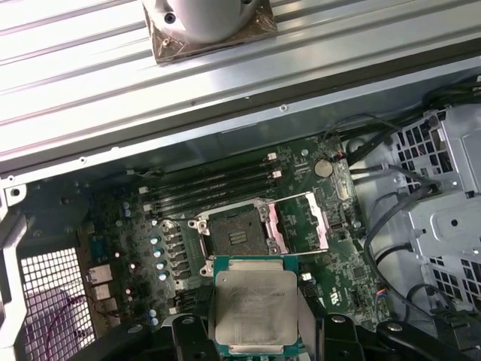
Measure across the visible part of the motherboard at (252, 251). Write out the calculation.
Actual span ~ 30.2 cm
Edge pixels: (91, 285), (363, 228)
Span in pixels = sqrt((363 - 91)**2 + (285 - 228)**2) = 278 px
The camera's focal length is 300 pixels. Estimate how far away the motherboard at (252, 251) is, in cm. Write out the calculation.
Distance from the camera = focal length * actual span / span in pixels = 300 * 30.2 / 278 = 32.6 cm
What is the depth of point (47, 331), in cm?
23.7
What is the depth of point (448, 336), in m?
0.264
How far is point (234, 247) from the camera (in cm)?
33.4
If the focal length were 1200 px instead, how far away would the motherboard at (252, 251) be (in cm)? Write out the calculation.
Distance from the camera = focal length * actual span / span in pixels = 1200 * 30.2 / 278 = 130.4 cm
